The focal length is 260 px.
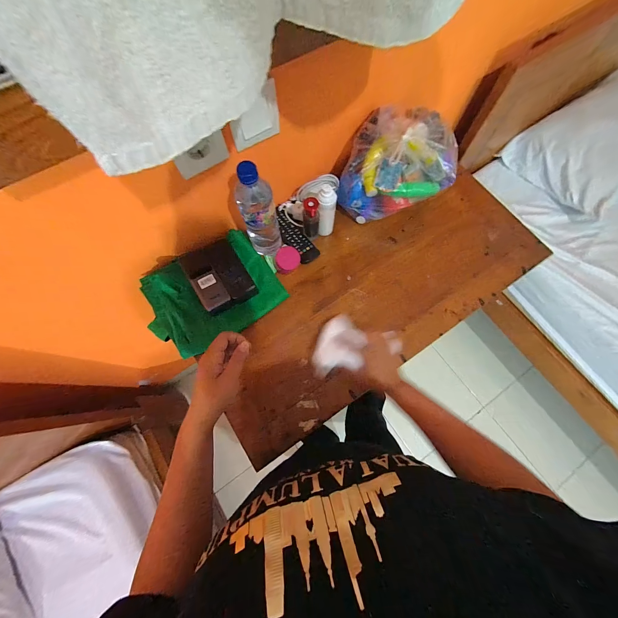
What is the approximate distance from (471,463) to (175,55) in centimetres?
54.1

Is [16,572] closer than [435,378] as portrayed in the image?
Yes

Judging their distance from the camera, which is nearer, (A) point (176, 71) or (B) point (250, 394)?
(A) point (176, 71)

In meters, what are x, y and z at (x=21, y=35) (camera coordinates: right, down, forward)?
(-0.143, -0.136, 0.129)

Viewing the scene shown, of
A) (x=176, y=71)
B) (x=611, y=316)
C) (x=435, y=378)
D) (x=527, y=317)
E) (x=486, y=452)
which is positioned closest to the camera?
(x=176, y=71)

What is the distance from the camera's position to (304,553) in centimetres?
18.9

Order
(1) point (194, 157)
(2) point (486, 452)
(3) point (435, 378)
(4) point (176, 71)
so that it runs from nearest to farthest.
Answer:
1. (4) point (176, 71)
2. (2) point (486, 452)
3. (1) point (194, 157)
4. (3) point (435, 378)

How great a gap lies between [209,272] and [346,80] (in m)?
0.45

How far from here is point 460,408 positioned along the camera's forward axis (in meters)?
1.24

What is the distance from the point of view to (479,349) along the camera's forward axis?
129.1 centimetres

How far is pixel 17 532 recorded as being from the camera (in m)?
0.62

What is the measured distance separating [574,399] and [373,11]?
1.31 meters

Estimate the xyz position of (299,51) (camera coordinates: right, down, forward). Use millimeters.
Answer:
(-13, -337, 341)

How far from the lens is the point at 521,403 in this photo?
1.25 m

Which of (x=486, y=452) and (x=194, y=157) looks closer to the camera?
(x=486, y=452)

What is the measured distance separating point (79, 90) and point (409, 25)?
0.29 meters

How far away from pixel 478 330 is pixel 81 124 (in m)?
1.49

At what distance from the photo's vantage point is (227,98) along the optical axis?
209 mm

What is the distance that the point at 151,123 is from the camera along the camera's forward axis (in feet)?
0.63

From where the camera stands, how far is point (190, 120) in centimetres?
20.7

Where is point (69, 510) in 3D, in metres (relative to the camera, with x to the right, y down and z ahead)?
(-0.591, 0.497, 0.643)

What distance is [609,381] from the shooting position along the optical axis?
33.05 inches

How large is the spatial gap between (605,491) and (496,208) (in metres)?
1.39
